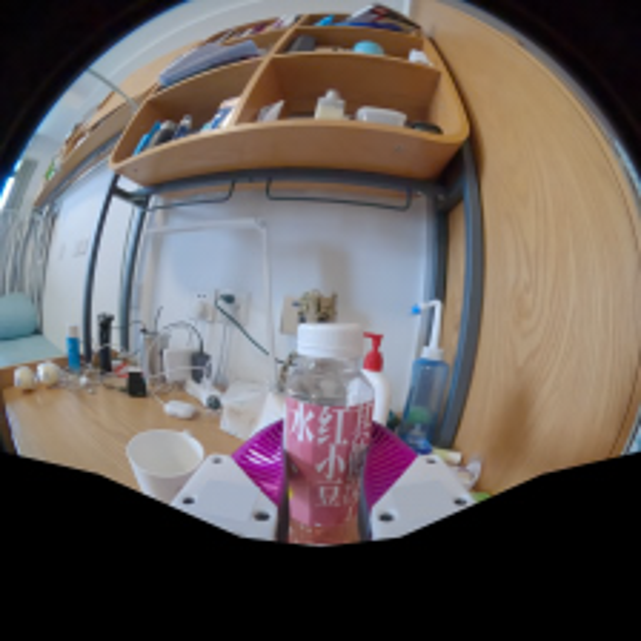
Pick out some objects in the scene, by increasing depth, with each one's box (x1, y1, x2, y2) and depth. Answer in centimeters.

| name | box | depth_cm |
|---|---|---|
| white cup | [126, 429, 203, 504] | 17.6 |
| white plastic box | [355, 106, 406, 126] | 29.2 |
| white plastic bottle | [363, 332, 392, 426] | 33.4 |
| small blue bottle | [398, 300, 449, 455] | 37.0 |
| white computer mouse | [163, 401, 197, 418] | 38.0 |

